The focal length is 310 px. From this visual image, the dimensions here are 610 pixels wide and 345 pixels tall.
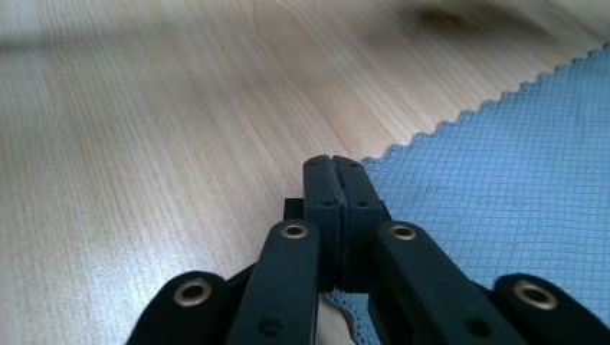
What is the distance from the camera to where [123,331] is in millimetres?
90

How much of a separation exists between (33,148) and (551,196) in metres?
0.199

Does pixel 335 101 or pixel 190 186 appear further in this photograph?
pixel 335 101

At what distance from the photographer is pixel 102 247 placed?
10.0 centimetres

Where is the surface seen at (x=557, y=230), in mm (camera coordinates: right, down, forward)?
(94, 22, 116)

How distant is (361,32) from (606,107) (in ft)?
0.401

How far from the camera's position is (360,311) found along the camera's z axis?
8.3 cm

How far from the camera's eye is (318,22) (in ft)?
0.529

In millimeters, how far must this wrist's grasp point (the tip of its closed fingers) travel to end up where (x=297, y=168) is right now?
16

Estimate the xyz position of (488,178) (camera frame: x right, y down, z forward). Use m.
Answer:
(0.073, 0.003, 0.124)

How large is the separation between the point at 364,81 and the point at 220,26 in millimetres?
76

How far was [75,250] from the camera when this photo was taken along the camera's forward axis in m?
0.099

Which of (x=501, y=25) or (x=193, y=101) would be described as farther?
(x=501, y=25)

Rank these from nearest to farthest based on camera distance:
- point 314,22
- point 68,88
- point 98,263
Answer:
point 98,263 → point 68,88 → point 314,22

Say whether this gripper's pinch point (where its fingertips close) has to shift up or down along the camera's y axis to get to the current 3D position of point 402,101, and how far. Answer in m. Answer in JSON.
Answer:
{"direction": "up", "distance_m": 0.038}

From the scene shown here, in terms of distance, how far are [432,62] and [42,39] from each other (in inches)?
7.18

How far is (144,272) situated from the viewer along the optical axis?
0.321 feet

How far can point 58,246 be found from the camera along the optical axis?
0.099 meters

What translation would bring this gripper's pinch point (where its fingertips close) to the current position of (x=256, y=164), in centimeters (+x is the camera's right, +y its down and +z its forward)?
(-2.7, -0.9, 0.7)

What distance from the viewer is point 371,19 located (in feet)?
0.544

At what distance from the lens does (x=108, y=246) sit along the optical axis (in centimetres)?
10.1

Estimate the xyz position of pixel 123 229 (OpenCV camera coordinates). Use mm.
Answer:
(-60, 19, 104)

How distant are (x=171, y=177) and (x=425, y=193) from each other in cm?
9.4

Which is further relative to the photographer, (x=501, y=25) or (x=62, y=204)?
(x=501, y=25)

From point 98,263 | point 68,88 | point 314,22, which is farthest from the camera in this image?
point 314,22

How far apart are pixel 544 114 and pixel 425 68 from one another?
0.058 metres

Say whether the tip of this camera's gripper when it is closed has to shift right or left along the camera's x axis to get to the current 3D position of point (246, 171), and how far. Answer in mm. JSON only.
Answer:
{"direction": "left", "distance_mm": 30}
